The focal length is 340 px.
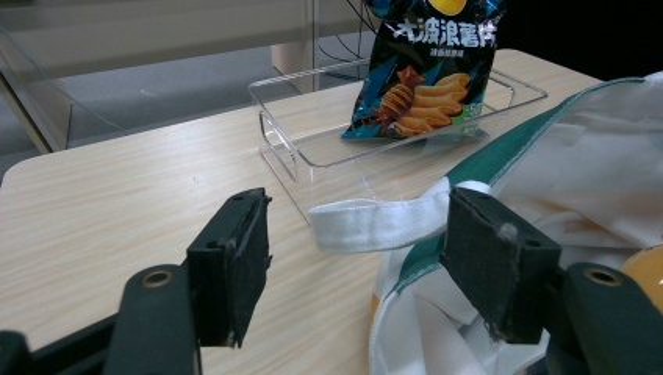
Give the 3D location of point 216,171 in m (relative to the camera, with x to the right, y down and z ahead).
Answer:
(-0.120, -0.018, 0.357)

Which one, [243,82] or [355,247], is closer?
[355,247]

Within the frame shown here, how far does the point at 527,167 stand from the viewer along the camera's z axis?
24.4 cm

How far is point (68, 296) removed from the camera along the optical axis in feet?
0.804

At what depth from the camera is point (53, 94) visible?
155.4 centimetres

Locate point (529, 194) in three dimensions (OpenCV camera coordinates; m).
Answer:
(0.153, 0.005, 0.261)

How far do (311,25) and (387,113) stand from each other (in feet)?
4.648

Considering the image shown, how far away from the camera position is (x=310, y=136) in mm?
407

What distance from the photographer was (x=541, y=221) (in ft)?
0.923

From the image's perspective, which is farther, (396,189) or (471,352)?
(396,189)

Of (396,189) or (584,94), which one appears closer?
(584,94)

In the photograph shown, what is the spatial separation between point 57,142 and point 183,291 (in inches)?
69.42

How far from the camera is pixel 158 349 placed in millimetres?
50

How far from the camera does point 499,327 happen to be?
0.253ft

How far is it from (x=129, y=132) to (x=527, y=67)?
5.392 feet

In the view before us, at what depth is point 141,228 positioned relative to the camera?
294 mm

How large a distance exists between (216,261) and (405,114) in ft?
1.020
